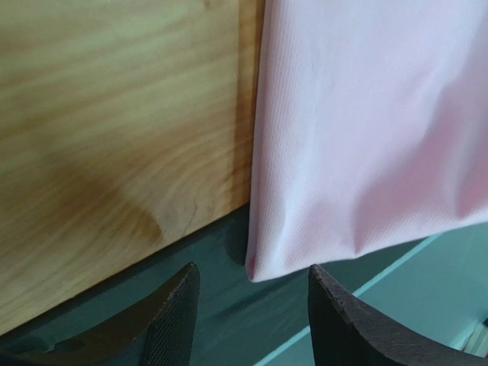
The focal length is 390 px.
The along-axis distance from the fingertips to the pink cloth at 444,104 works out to 9.4 cm.
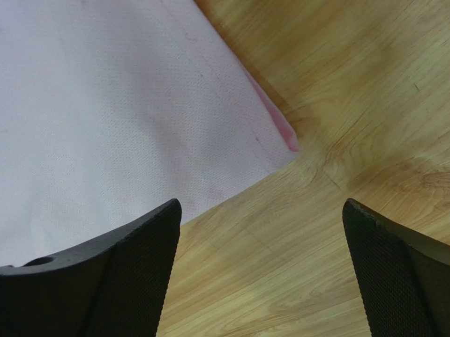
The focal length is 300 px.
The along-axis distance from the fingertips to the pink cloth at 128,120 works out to 4.1 cm.
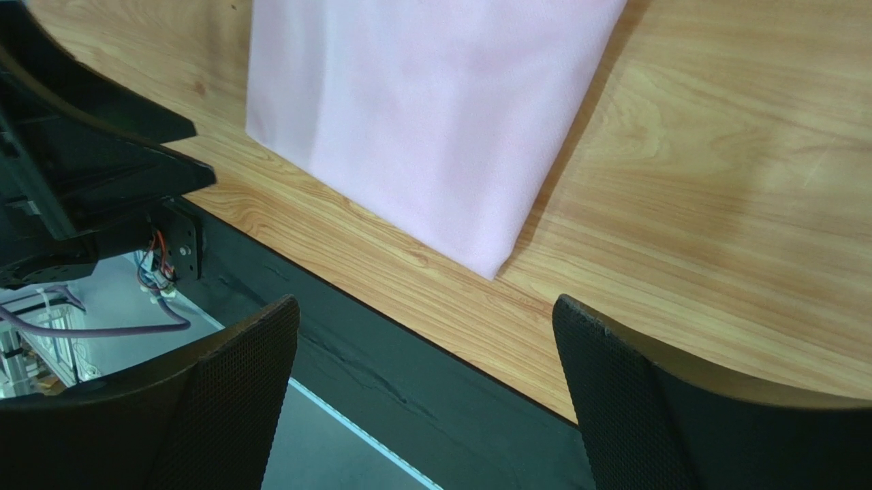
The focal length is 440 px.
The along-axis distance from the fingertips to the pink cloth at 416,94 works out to 15.1 cm.
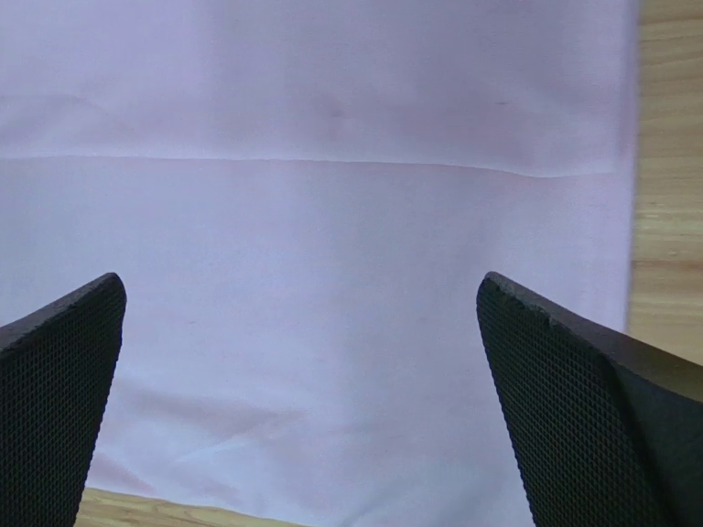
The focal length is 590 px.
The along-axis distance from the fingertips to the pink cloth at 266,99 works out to 13.4 cm.
